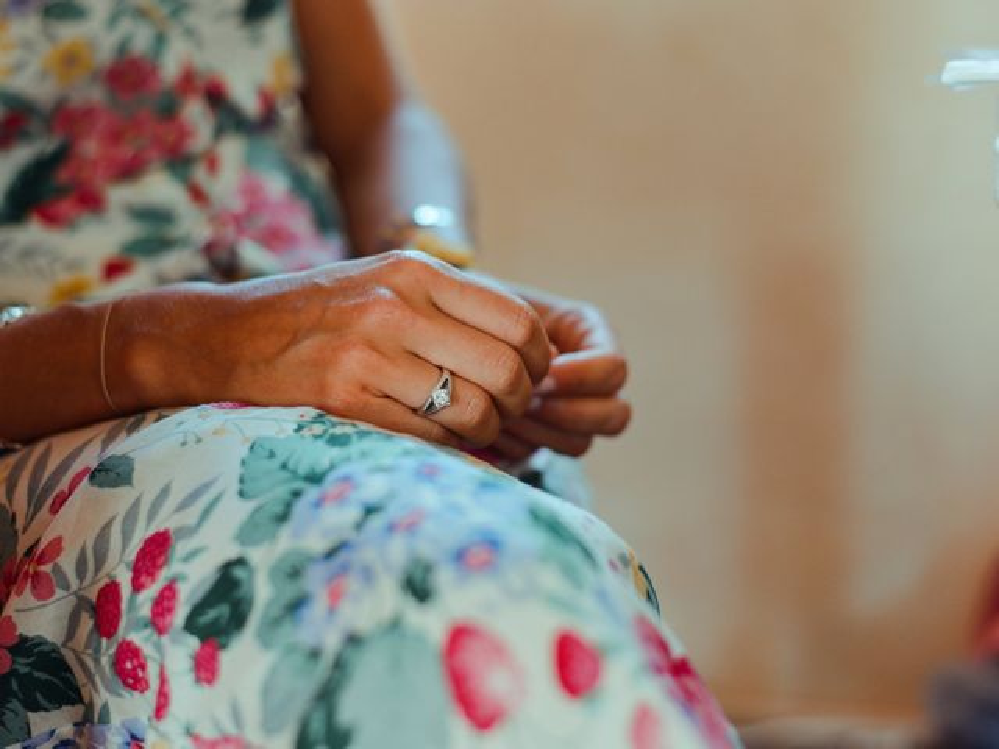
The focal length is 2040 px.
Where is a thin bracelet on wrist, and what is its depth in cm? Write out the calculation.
Location: (105, 361)
Endpoints: (108, 303), (111, 412)
Span in the image = sqrt((111 - 108)**2 + (412 - 303)**2) = 109 px
Actual span ~ 4.3 cm
Depth = focal length * actual span / span in the image = 2040 * 4.3 / 109 = 80.5 cm
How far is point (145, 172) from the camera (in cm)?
103.3
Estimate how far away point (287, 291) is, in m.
0.779
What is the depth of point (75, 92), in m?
1.027
